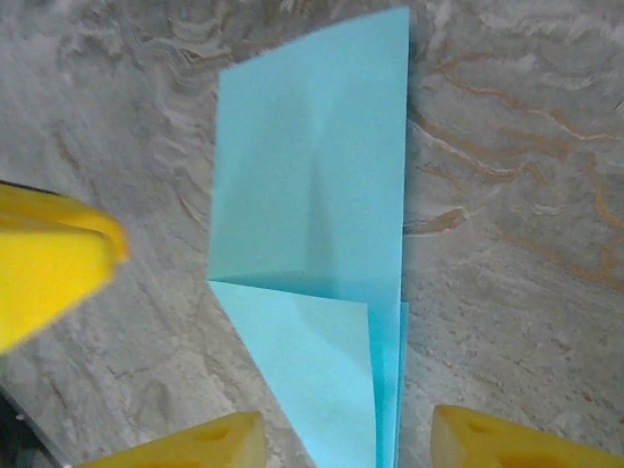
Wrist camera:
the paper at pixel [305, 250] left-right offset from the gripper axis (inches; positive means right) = -0.6
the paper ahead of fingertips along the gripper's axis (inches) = 3.5
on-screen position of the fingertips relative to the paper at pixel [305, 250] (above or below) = below
